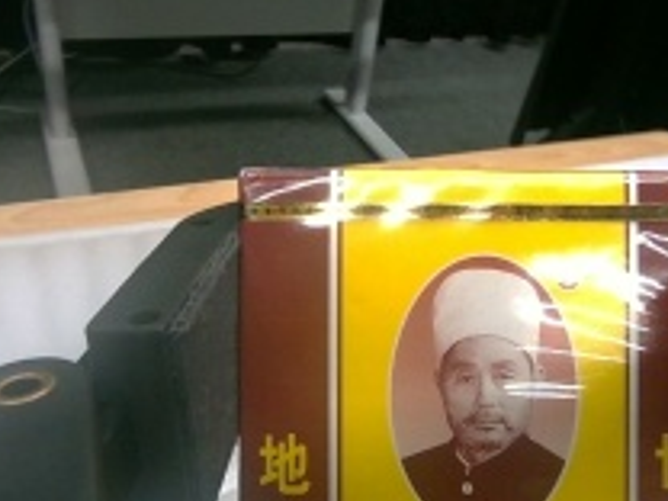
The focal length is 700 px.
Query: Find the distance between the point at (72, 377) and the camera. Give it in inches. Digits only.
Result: 3.1
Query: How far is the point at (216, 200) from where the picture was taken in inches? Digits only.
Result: 17.3
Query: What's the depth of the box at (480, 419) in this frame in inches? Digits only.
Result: 3.5
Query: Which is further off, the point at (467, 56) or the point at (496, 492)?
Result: point at (467, 56)
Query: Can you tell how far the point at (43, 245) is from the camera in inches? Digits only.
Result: 9.1
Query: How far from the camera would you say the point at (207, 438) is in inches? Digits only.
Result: 3.2
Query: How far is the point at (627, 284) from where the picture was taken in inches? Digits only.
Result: 3.5
